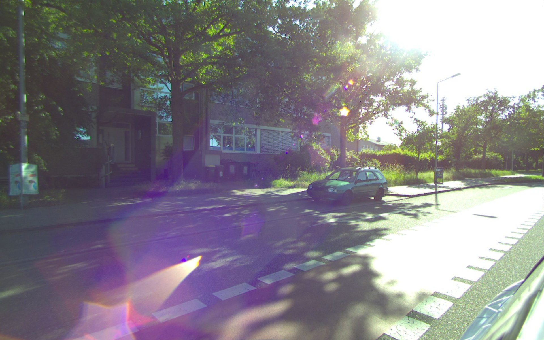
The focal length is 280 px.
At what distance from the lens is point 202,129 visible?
21476mm

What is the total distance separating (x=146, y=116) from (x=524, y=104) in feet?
154

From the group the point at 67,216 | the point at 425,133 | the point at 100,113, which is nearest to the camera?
the point at 67,216

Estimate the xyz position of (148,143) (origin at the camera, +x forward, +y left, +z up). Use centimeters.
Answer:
(1590, 678, 127)

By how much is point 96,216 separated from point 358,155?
27.4m

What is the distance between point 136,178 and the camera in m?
15.4

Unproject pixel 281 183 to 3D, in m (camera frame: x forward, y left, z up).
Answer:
(15.99, -0.73, -0.91)

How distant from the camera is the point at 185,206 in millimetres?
8945

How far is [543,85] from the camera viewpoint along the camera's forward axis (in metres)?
33.3

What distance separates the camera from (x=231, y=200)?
10.4 meters

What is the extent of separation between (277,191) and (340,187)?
3.51 metres

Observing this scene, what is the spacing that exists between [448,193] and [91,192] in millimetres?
17201

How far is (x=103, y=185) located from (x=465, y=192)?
19421 mm

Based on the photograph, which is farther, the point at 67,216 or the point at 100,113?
the point at 100,113

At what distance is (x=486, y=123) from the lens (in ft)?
131

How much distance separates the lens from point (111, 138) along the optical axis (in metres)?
18.0

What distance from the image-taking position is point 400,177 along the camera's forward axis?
2059 cm

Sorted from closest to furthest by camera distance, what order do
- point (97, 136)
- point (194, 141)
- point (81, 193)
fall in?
point (81, 193), point (97, 136), point (194, 141)

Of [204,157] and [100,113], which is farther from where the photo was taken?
[204,157]

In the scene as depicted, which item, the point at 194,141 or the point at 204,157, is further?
the point at 194,141

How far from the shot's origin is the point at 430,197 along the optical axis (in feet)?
44.2

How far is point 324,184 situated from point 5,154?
10.8 metres

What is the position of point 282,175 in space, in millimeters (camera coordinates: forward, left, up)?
(18865, -942, -580)
